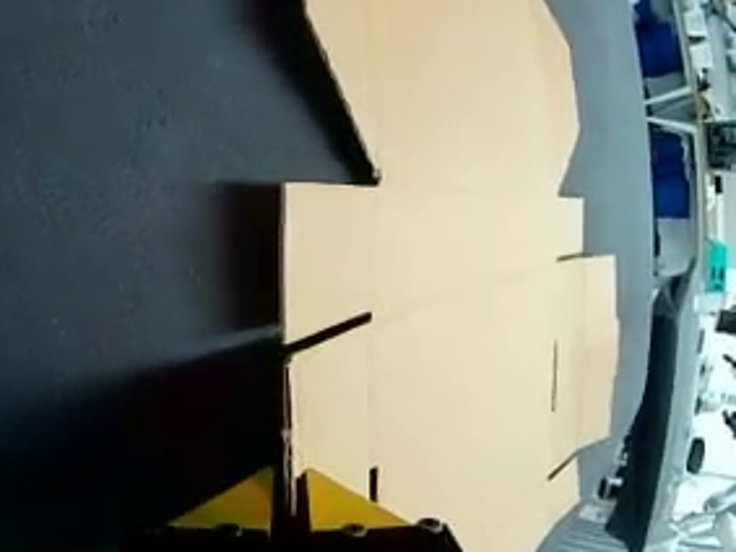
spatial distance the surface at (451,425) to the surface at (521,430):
3 inches
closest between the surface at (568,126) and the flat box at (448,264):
The flat box at (448,264)
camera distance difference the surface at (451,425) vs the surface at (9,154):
5 inches
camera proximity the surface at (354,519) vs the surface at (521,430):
The surface at (354,519)
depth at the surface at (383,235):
6 inches
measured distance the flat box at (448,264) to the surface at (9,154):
6 inches
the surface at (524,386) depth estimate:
10 inches
